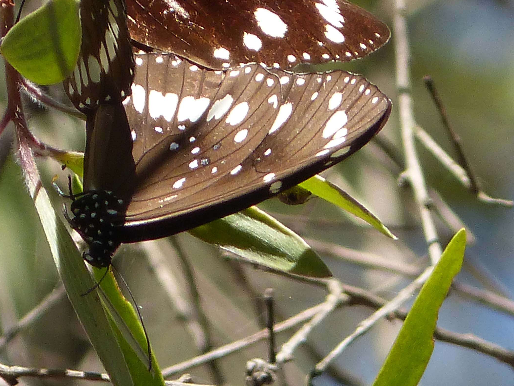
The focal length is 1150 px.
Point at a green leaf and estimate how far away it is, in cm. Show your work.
Position in the image: (264, 242)
Endpoints: (193, 228), (329, 272)
Apparent span = sqrt((329 - 193)^2 + (272 - 228)^2) = 143 px
Real span ≈ 2.0 cm
Distance = focal length * real span / apparent span = 1150 * 2.0 / 143 = 16.1 cm
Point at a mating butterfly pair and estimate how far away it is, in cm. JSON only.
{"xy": [186, 101], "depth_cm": 16.9}
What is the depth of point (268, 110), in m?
0.158
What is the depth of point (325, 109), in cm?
15.2
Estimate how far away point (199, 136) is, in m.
0.162
